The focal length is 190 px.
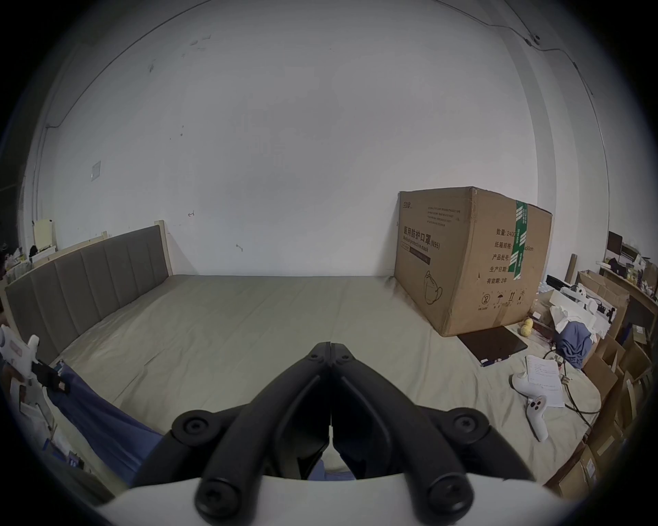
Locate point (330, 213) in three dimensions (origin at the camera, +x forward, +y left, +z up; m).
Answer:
(1.038, -0.012, 0.270)

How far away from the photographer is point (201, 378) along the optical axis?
380mm

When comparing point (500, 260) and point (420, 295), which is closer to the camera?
point (500, 260)

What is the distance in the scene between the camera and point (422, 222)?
0.77 m

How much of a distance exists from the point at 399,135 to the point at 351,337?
105.7 centimetres

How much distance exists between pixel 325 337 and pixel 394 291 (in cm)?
47.8

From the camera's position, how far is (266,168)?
3.119ft

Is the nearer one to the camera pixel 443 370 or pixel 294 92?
pixel 443 370

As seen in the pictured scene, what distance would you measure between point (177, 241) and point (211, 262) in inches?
12.08

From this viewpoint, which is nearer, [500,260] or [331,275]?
[500,260]

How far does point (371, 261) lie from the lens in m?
1.13

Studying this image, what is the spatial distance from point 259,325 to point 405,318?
21.19 inches

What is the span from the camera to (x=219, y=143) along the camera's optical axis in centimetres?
88.2

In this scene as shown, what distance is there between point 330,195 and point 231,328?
0.80 metres

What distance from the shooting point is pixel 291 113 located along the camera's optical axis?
0.85m

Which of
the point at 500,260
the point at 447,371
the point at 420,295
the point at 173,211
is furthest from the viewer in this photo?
the point at 173,211

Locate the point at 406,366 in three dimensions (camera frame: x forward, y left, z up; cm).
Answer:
(46.0, -21.4, -28.2)

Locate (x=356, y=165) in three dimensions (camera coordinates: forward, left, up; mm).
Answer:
(960, -152, 527)

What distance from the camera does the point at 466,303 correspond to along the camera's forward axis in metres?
0.53

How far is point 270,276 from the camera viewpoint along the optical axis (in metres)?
1.09

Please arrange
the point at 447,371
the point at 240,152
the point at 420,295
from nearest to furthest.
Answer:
the point at 447,371 < the point at 420,295 < the point at 240,152

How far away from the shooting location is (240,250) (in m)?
1.08

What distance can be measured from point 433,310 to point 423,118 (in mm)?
1065
